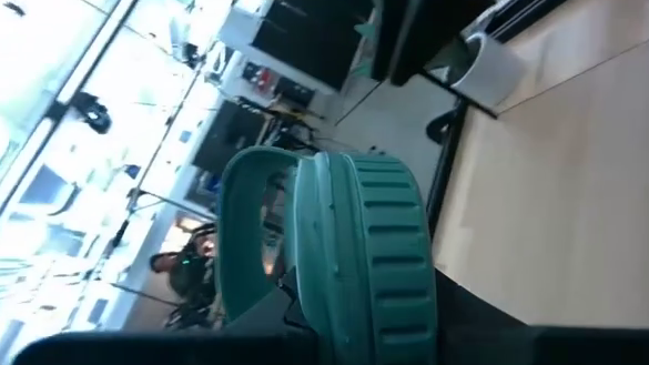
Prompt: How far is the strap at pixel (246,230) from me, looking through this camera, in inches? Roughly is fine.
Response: 6

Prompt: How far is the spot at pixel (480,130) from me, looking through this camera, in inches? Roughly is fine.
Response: 23

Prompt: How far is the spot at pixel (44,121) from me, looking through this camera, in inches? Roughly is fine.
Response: 92

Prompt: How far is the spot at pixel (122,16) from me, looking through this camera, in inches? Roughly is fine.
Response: 102

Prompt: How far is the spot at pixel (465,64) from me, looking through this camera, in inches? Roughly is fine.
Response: 22

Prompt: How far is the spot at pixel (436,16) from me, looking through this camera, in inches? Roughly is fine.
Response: 9

